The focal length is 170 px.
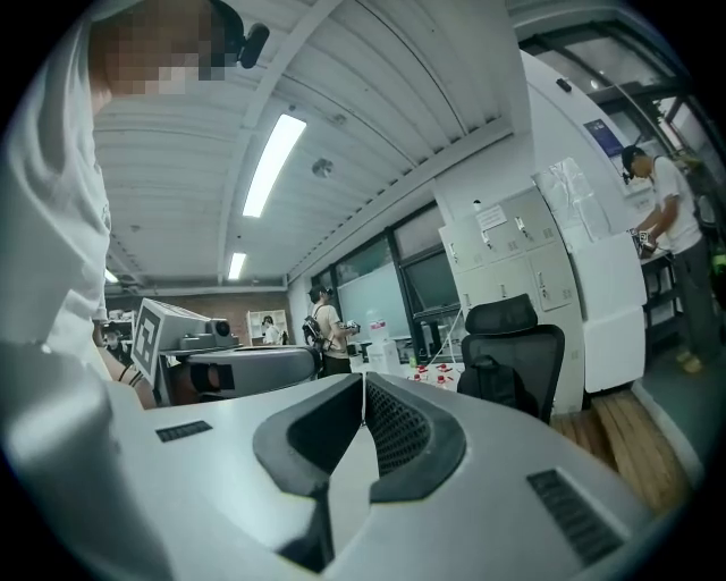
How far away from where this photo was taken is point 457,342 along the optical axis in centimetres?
224.5

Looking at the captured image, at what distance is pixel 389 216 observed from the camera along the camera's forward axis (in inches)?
97.42

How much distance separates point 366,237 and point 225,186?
2269 mm

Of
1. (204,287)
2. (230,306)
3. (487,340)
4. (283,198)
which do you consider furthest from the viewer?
(230,306)

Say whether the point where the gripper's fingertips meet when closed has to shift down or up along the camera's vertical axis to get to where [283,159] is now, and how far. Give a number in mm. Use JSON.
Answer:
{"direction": "up", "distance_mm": 1093}

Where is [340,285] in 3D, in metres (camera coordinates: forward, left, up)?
(3.689, 0.485, 0.093)

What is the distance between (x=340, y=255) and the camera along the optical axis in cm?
356.8

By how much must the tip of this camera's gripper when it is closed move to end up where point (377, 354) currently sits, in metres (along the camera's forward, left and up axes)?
(2.001, -0.183, -0.774)

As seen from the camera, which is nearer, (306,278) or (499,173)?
(499,173)

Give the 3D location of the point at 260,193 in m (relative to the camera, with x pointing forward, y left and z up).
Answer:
(1.364, 0.975, 0.913)

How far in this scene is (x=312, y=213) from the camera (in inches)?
96.56

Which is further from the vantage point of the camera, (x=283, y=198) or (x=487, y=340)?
(x=283, y=198)

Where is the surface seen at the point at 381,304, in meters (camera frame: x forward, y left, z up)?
(2.887, -0.311, -0.254)

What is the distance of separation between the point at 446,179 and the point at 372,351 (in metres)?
2.341

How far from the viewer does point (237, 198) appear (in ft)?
5.579

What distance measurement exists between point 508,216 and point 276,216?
275.0cm

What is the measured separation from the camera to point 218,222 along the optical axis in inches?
75.77

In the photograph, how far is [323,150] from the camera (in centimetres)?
145.8

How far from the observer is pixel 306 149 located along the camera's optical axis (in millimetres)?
1398

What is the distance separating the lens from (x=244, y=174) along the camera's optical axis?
1431 mm

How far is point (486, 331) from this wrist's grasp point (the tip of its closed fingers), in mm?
876

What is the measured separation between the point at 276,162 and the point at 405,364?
291.3cm

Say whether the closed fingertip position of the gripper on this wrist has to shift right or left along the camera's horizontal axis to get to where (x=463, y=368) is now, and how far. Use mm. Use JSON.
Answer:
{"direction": "right", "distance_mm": 1038}

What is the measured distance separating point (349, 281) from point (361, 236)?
3.178ft

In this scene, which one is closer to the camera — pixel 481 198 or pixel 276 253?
pixel 481 198

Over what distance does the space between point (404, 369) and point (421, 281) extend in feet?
4.260

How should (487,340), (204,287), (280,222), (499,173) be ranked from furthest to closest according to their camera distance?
1. (204,287)
2. (280,222)
3. (499,173)
4. (487,340)
